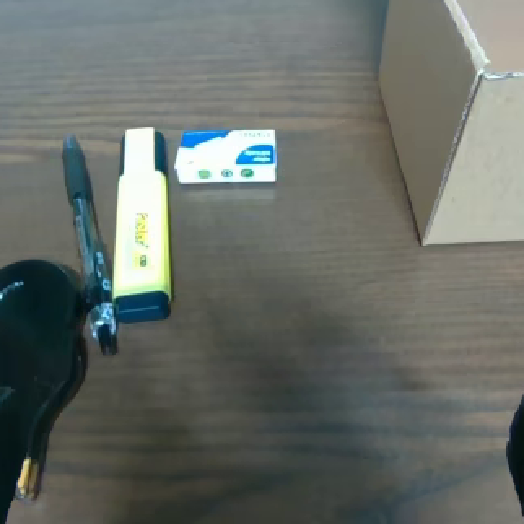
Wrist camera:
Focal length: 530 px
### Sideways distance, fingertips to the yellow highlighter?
Centering the tool tip on the yellow highlighter calls for a sideways translation of 5.7 centimetres to the left.

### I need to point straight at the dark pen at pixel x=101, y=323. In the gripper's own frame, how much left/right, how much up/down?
To center the dark pen at pixel x=101, y=323 on the tool axis, the gripper moves 6.8 centimetres to the left and 6.2 centimetres down.

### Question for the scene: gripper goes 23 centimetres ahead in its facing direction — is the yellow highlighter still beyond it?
No.

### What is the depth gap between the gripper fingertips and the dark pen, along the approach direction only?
The fingertips would draw even with the dark pen after a forward move of 11.4 centimetres.

